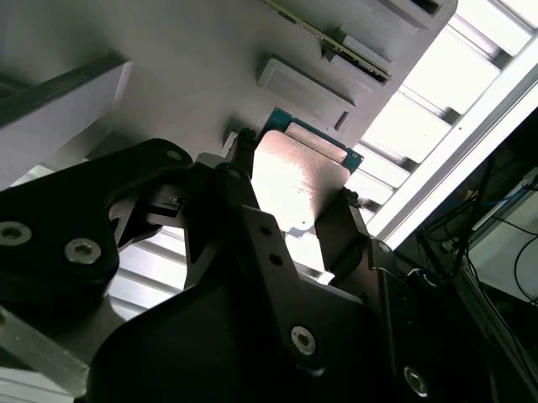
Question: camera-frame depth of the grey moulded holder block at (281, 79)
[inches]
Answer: Around 7.2 inches.

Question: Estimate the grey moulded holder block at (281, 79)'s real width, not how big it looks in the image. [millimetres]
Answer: 17 millimetres, roughly.

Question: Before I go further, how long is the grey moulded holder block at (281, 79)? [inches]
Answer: Approximately 2.2 inches.

